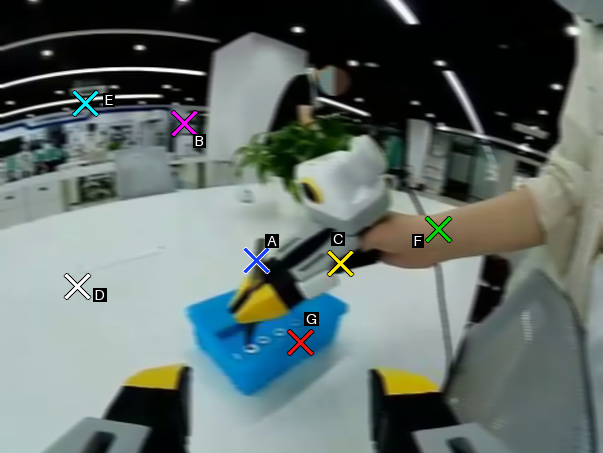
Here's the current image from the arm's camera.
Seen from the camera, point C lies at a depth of 23 cm.
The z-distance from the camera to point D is 34 cm.
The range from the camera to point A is 23 cm.
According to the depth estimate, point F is 23 cm from the camera.
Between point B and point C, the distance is 524 cm.
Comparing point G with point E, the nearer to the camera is point G.
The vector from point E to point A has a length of 562 cm.
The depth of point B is 448 cm.
